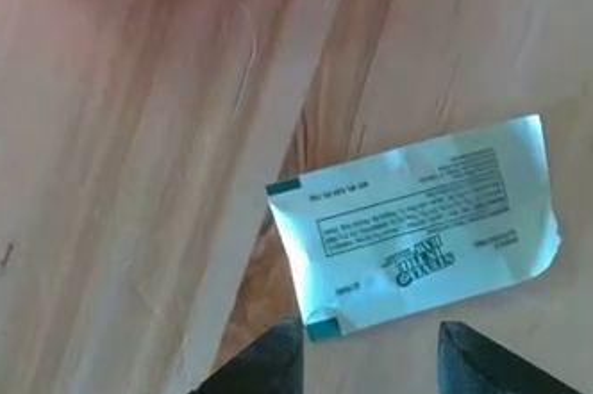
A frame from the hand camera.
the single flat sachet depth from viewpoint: 12.2 centimeters.
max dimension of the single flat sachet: 6.0 centimeters.
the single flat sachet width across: 3.5 centimeters.
